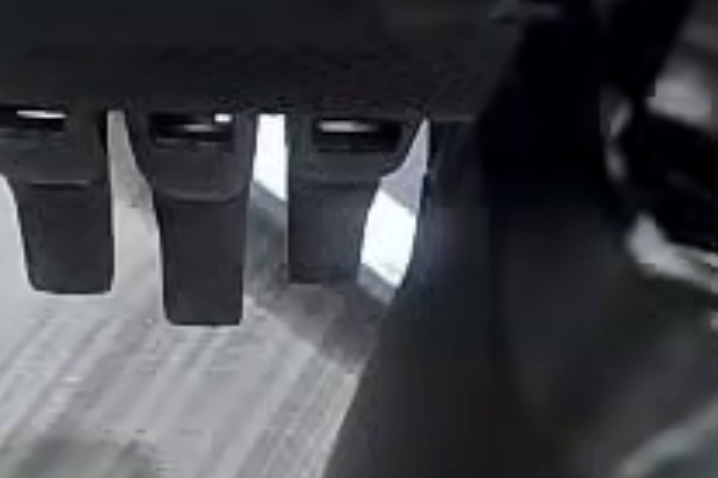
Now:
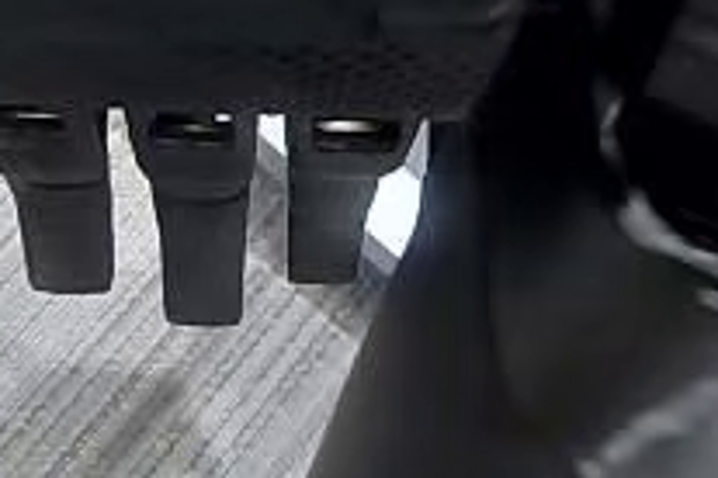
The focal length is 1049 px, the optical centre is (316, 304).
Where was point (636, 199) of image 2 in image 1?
on the gripper
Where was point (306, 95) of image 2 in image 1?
on the gripper
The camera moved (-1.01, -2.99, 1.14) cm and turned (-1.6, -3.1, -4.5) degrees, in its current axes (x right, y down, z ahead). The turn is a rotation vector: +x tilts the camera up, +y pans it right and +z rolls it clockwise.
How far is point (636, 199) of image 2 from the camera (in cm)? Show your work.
Match in image 1: it moves with the camera, so can't triangulate
Estimated depth ≈ 5.8 cm
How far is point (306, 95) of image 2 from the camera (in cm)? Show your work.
Match in image 1: it moves with the camera, so can't triangulate
Estimated depth ≈ 7.3 cm
